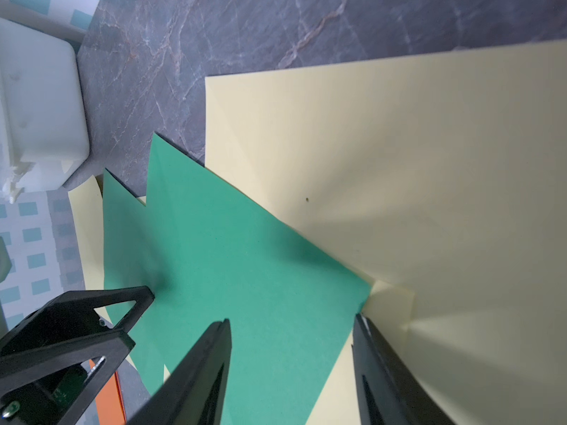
**Question:** what in-plane offset gets the end effector aligned with the white plastic box near [20, 133] in the wrist cam view
(in mm) A rough figure will do.
**Answer:** left 288 mm and up 39 mm

**Question:** Please tell me how far I should go up or down in the tool frame to center on the yellow paper near [448, 167]. (in mm) A rough figure will do.
**Answer:** up 64 mm

**Question:** The green paper near [221, 261], relative to the gripper: left side or right side?
**Answer:** left

